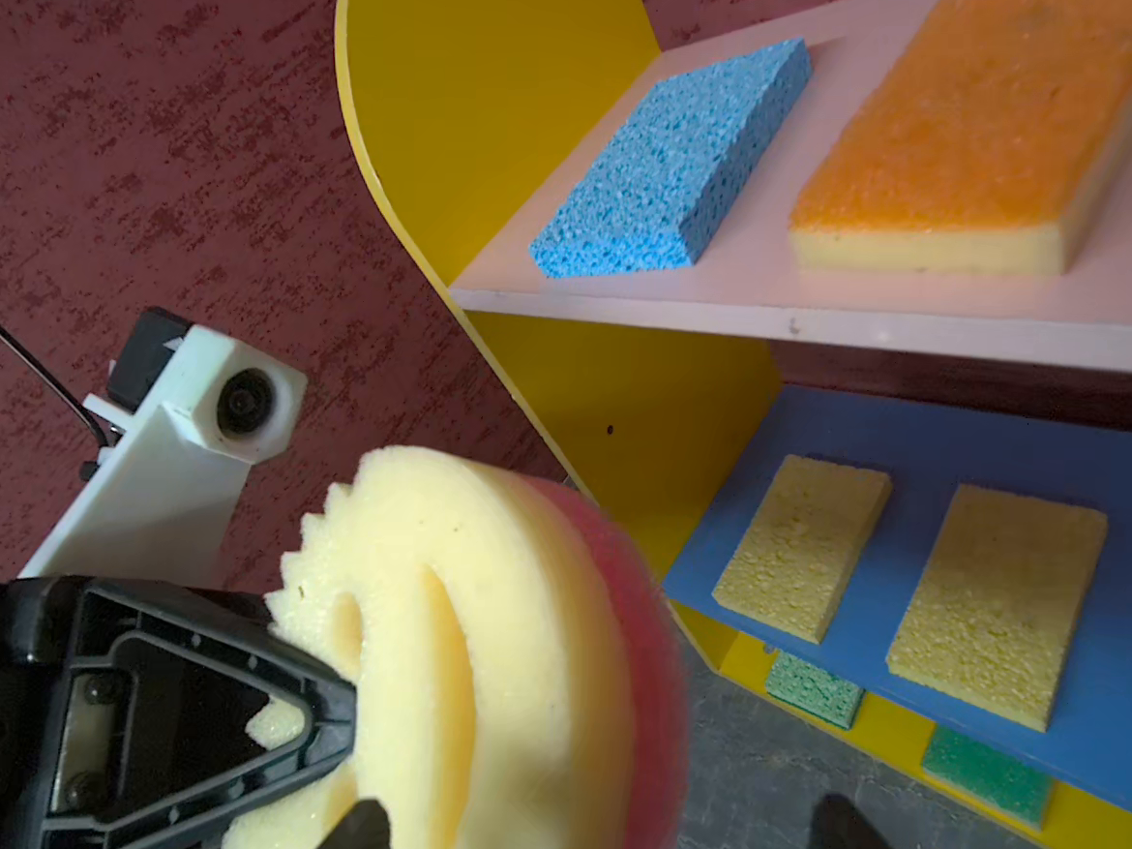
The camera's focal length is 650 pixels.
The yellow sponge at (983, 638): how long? 12.0 centimetres.
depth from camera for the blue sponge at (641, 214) 23.7 centimetres.
